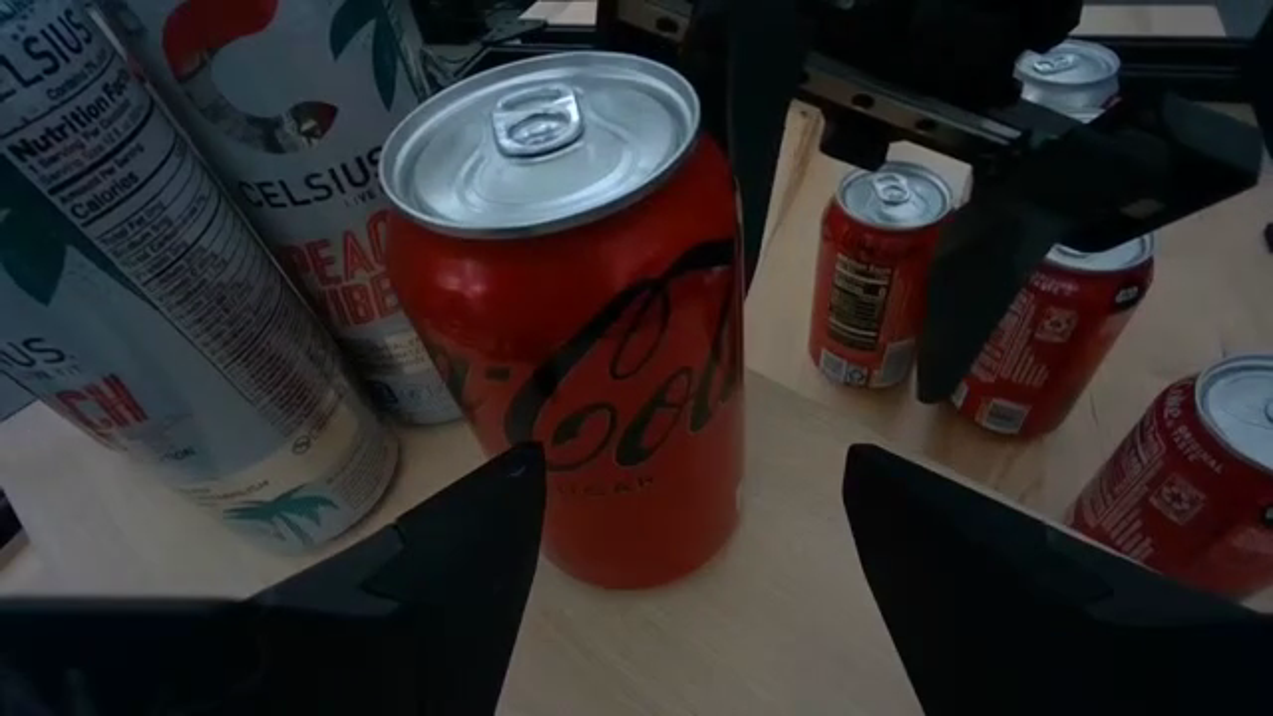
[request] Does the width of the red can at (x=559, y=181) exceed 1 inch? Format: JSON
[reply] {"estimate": true}
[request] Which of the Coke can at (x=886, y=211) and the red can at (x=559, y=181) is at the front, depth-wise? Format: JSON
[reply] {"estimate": "red can"}
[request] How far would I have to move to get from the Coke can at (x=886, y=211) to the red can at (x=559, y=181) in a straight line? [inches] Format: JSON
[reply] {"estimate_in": 9.8}
